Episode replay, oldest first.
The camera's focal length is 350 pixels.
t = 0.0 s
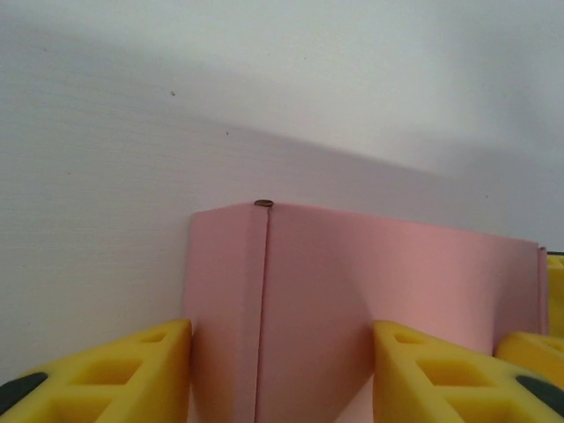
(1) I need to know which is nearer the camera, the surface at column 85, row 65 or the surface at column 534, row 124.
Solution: the surface at column 85, row 65
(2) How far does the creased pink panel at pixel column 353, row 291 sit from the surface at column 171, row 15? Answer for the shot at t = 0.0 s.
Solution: 9.9cm
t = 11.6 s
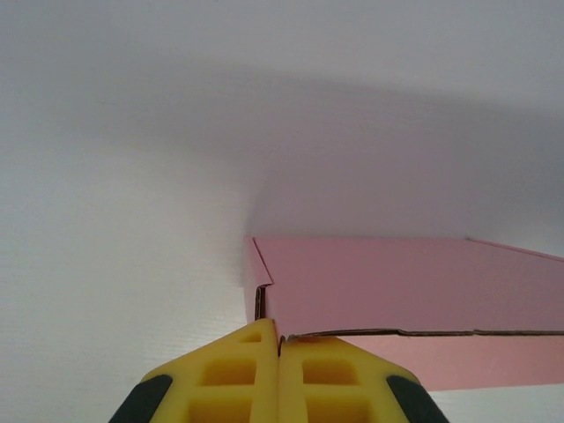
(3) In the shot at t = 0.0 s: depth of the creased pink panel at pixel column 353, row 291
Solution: 9.4cm
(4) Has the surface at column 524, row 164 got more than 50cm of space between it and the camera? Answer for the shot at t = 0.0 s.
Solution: no
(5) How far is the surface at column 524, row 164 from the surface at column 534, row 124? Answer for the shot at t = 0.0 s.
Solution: 3.9cm
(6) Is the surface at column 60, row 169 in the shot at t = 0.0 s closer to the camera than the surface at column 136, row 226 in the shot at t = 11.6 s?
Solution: yes
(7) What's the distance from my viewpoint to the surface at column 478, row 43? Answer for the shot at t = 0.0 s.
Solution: 21.6cm
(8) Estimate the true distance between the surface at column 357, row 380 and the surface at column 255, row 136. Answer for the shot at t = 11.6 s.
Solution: 17.0cm
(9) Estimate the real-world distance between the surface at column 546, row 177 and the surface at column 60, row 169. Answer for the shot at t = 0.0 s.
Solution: 32.6cm
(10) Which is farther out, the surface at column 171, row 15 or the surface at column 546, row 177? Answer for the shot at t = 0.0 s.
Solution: the surface at column 546, row 177
